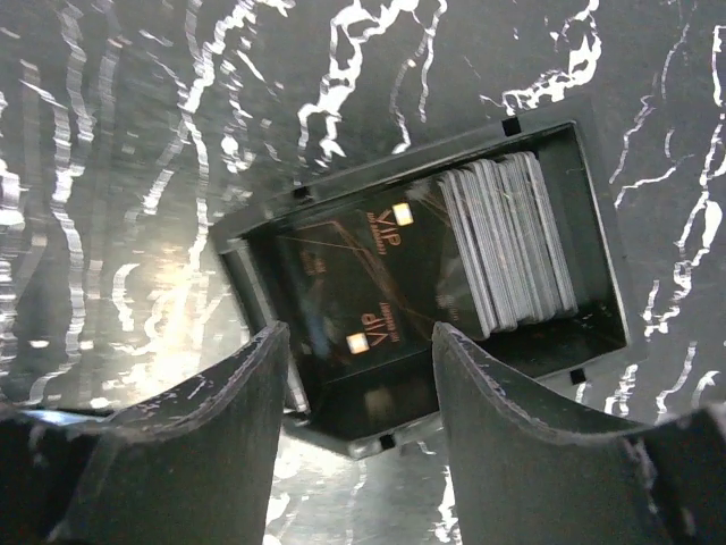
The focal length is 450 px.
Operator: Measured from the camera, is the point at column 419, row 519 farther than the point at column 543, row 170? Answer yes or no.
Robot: Yes.
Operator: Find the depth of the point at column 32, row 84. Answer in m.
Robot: 0.24
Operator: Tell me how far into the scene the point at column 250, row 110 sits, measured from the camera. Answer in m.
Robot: 0.25
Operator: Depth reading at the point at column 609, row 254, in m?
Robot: 0.19
